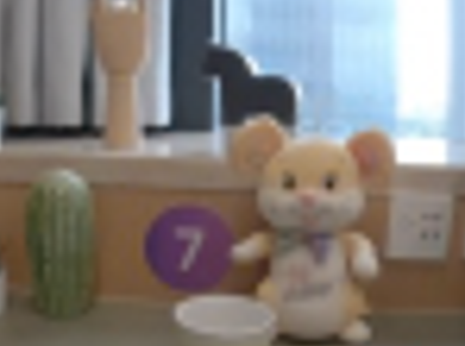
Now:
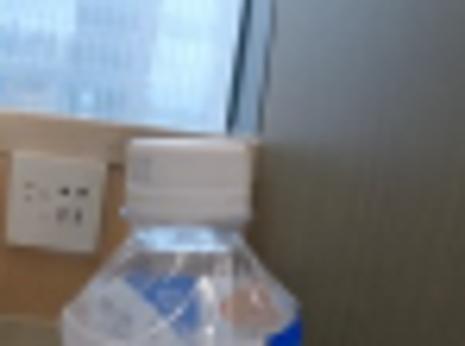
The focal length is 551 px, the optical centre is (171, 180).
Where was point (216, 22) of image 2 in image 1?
[456, 42]
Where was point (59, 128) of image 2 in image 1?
[421, 172]
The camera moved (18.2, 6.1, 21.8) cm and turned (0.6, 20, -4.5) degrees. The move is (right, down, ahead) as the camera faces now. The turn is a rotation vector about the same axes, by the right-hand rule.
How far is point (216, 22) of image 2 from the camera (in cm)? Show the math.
Match in image 1: (456, 42)
Lens distortion: too large to triangulate
Depth ≈ 121.7 cm
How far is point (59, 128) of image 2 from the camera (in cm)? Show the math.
Match in image 1: (421, 172)
Lens distortion: too large to triangulate
Depth ≈ 50.9 cm
